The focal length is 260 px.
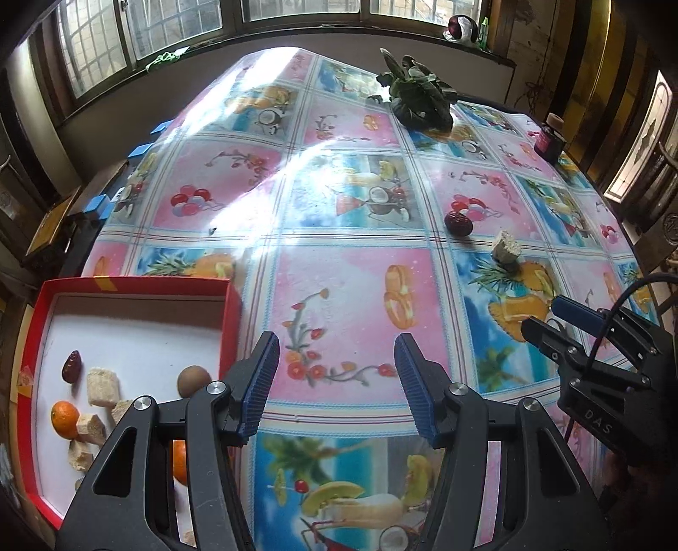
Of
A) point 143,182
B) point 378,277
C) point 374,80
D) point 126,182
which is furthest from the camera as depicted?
point 374,80

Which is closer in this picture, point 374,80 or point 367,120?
point 367,120

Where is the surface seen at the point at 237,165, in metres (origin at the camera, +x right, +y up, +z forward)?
(-0.114, 0.128, 0.266)

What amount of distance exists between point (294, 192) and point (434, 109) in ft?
0.909

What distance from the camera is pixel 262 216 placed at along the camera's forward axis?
239mm

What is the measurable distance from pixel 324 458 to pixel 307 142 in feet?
1.104

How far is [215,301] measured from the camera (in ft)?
0.611

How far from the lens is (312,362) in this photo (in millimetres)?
167

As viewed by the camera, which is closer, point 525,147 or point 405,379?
point 405,379

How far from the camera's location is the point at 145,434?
51 millimetres

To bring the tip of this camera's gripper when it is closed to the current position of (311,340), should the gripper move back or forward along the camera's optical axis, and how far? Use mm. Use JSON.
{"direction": "forward", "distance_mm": 46}

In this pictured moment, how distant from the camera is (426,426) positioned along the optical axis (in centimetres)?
7.1

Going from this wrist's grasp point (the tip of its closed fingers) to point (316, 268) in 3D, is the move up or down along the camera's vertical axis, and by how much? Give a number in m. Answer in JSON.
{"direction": "up", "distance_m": 0.042}

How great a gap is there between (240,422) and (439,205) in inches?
9.92

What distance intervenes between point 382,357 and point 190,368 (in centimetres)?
12.7

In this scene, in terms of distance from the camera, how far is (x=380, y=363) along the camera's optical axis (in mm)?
167

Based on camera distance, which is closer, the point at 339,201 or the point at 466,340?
the point at 466,340

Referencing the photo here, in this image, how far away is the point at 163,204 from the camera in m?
0.232

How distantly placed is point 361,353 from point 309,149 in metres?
0.253

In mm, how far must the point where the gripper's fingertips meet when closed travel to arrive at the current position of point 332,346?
45

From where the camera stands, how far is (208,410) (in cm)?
6.6

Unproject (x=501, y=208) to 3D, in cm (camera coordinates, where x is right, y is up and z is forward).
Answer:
(19.0, 7.8, 24.9)

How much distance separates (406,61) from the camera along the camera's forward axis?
335mm

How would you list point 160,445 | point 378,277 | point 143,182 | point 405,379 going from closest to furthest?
point 160,445, point 405,379, point 378,277, point 143,182

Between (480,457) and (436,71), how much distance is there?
138.5cm

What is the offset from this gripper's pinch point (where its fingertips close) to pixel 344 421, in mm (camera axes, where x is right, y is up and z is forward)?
(6, -56, 15)

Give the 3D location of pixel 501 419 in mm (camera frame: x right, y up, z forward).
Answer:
(54, -47, 64)
